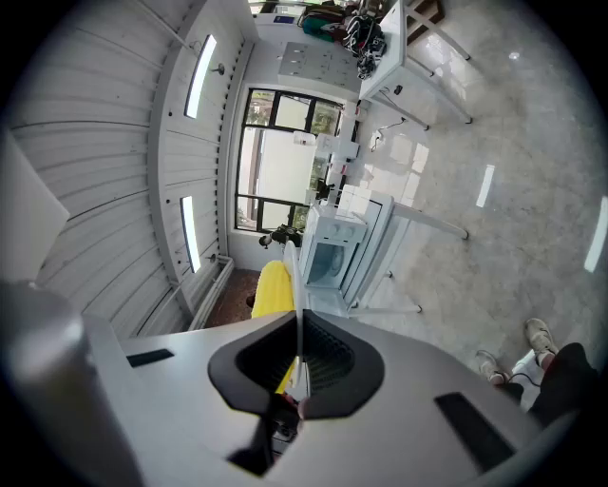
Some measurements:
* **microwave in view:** Y
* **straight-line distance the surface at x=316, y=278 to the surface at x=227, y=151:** 3.27 m
